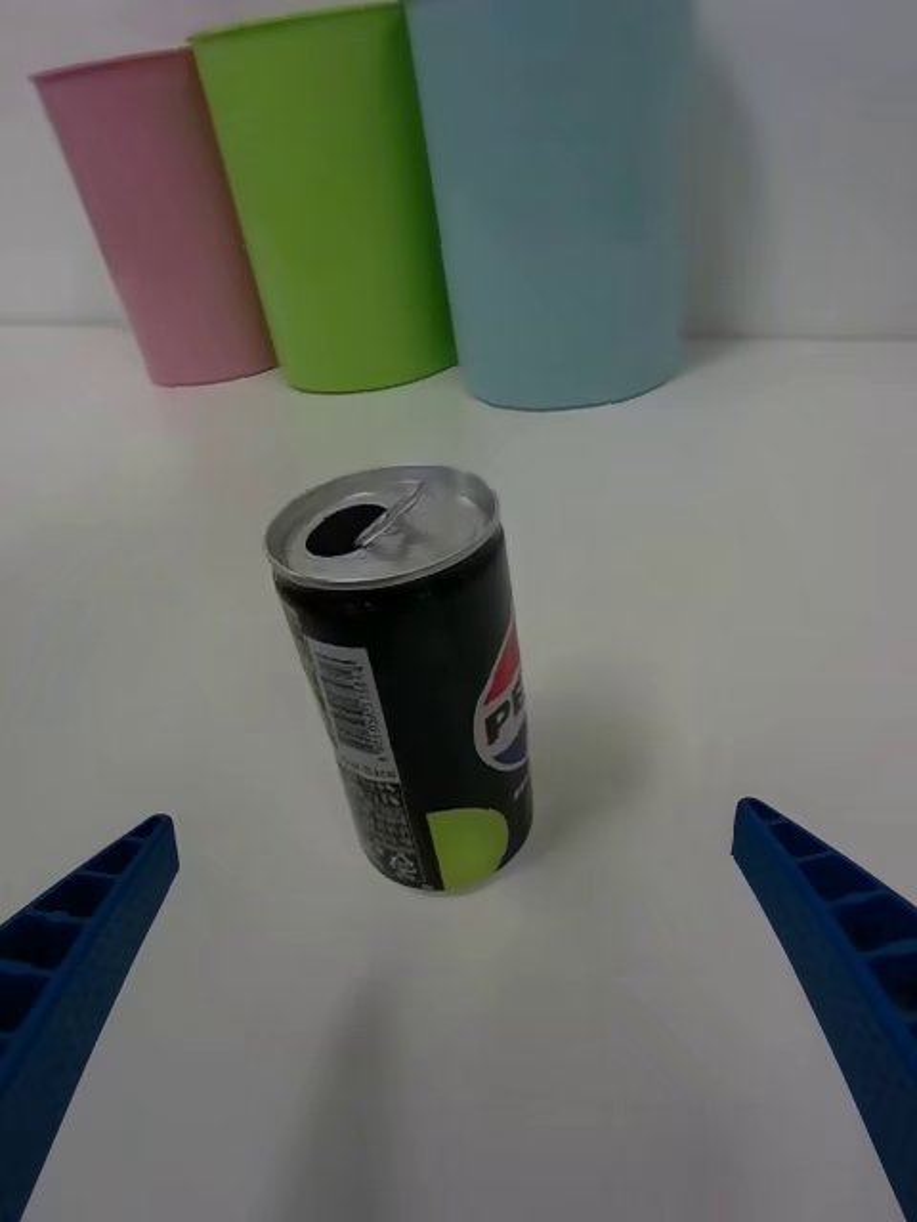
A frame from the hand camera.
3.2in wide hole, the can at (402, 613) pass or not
Yep.
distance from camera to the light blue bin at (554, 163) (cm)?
Close to 39.4cm.
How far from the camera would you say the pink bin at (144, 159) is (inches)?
Somewhere near 20.7in.
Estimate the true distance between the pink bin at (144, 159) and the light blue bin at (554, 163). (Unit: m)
It comes to 0.315m.
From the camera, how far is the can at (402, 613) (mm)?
The camera is 148mm from the can at (402, 613).
